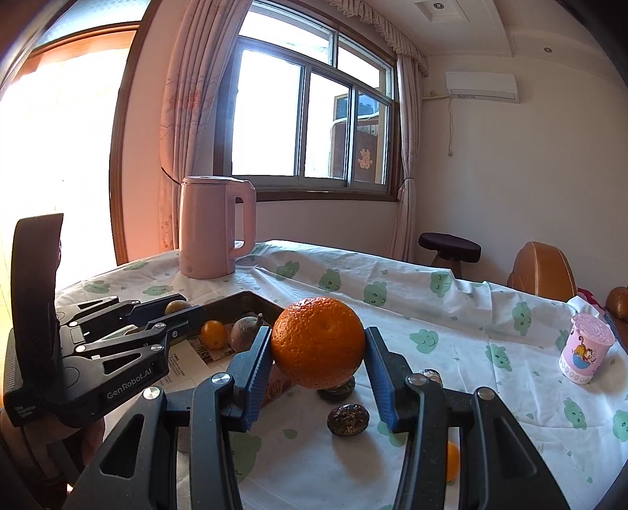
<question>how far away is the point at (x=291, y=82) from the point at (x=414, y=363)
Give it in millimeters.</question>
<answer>I get 1740 mm.</answer>
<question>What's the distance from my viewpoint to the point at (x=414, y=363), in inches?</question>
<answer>10.8 in or so.</answer>
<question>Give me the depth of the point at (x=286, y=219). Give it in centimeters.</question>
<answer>It's 148.2 cm away.</answer>
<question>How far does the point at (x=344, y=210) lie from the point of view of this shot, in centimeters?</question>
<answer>181.1 cm or so.</answer>
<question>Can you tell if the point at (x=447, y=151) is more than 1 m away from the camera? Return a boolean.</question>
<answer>True</answer>
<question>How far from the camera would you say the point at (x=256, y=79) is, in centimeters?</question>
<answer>It's about 110.3 cm away.</answer>
